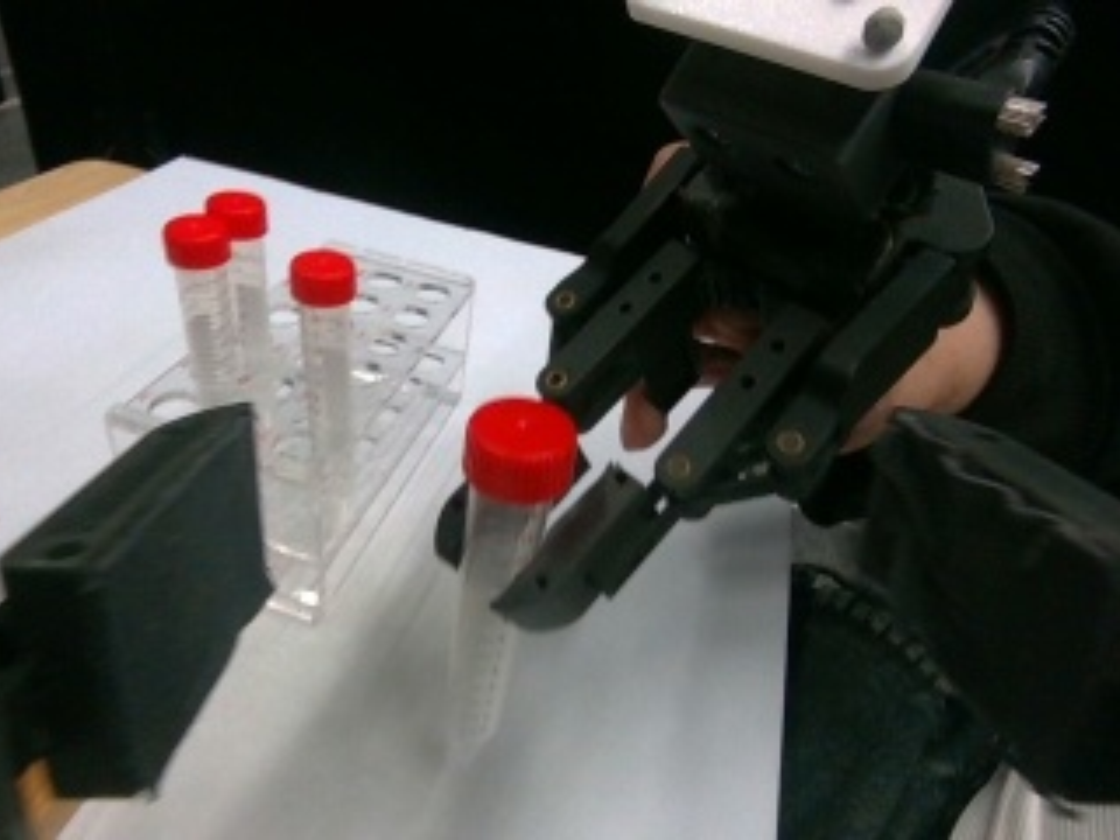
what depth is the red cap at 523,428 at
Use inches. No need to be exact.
around 6 inches
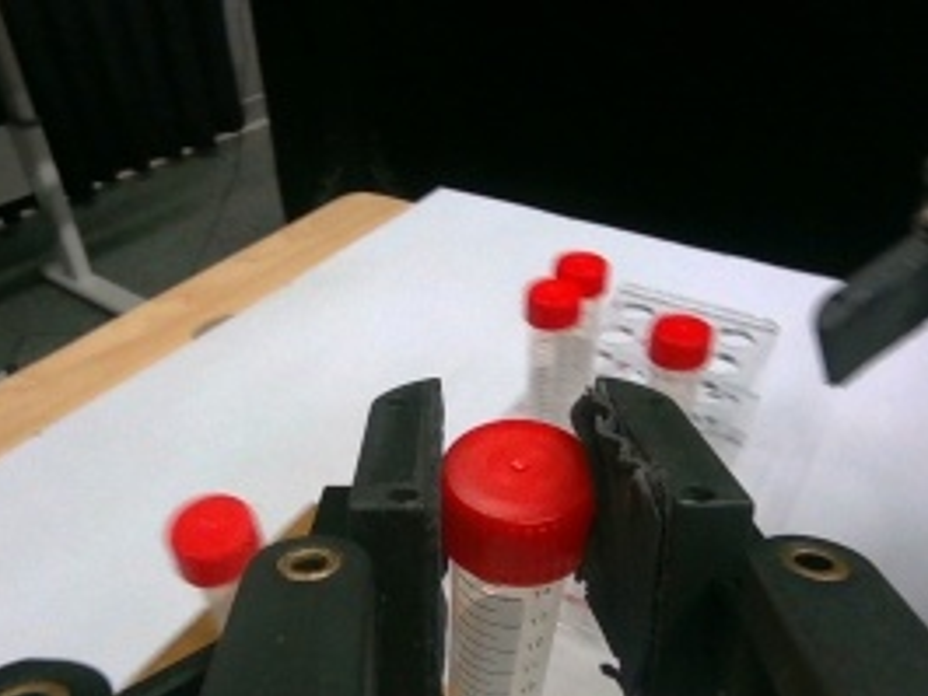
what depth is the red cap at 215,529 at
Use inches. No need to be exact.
around 7 inches
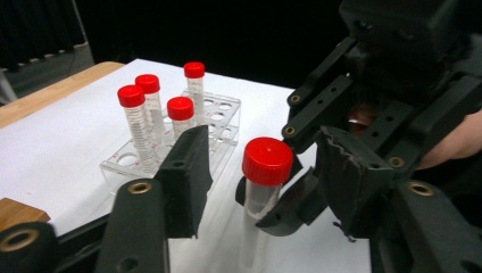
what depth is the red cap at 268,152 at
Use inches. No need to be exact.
around 4 inches
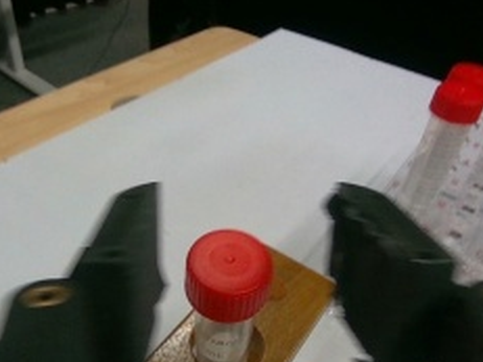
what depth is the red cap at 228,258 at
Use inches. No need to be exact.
around 4 inches
